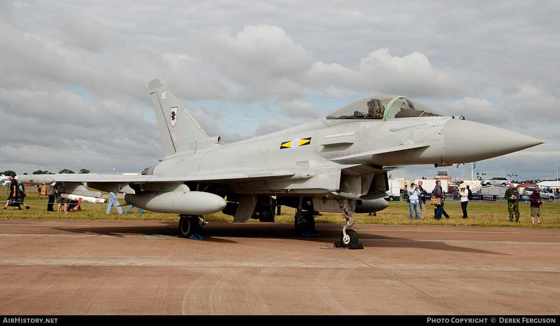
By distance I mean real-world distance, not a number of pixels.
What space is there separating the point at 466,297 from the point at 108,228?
11050mm

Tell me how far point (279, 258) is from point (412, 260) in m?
2.55

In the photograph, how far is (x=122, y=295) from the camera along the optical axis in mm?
4367

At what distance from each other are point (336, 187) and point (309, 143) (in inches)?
59.5

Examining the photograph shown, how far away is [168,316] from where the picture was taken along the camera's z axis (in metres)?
3.63

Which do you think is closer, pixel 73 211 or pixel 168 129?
pixel 168 129

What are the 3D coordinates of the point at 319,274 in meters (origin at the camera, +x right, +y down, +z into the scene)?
(0.61, 1.72, 5.72)

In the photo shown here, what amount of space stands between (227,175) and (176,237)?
2.56 metres

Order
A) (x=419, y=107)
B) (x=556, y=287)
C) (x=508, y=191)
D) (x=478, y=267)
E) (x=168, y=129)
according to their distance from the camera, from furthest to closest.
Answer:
(x=508, y=191) → (x=168, y=129) → (x=419, y=107) → (x=478, y=267) → (x=556, y=287)

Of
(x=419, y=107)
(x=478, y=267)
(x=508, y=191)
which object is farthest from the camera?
(x=508, y=191)

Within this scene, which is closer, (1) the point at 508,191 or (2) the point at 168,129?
(2) the point at 168,129

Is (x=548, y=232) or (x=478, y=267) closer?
(x=478, y=267)

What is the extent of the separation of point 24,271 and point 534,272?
8092 mm

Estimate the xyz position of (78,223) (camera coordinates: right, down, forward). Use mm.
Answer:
(-7336, 2205, 13578)

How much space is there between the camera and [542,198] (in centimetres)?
4731

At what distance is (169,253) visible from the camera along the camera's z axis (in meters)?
7.49

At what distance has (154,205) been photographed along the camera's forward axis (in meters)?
9.90

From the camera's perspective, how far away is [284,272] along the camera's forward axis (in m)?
5.84

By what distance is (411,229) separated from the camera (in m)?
13.3

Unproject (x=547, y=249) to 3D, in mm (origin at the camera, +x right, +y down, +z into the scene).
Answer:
(6448, 2080, 9000)

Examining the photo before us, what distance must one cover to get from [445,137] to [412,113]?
1.10m

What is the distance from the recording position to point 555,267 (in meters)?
6.69

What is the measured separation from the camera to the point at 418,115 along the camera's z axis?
8055mm
